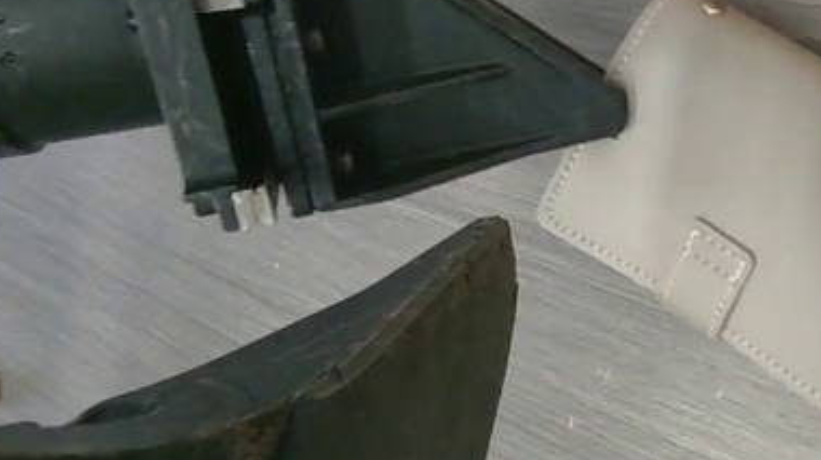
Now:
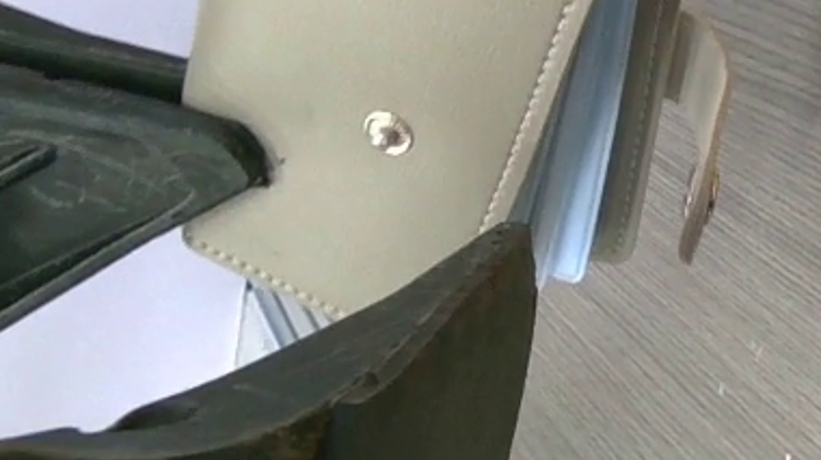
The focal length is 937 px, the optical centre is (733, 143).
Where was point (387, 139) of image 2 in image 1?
moved
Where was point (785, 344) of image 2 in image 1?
[633, 360]
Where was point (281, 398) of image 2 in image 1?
on the gripper
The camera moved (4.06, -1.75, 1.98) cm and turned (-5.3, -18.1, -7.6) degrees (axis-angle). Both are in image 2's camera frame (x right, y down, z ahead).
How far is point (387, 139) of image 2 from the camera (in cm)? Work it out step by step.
In image 1: it moved, so can't triangulate
Depth by eye: about 16.5 cm
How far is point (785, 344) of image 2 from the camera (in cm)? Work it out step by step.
In image 1: (633, 360)
Lens distortion: small
Without the rotation = (633, 360) rotated by (5.3, 18.1, 7.6) degrees = (908, 277)
Parallax in x = 908 - 785 = 123 px
Pixels from centre = 908 - 733 = 175 px
Depth = (focal length * move right - pixels from centre * move ahead) / parallax = (937 * 4.06 - 175 * 1.98) / 123 = (3804.22 - 346.5) / 123 = 3457.72 / 123 = 28.1 cm
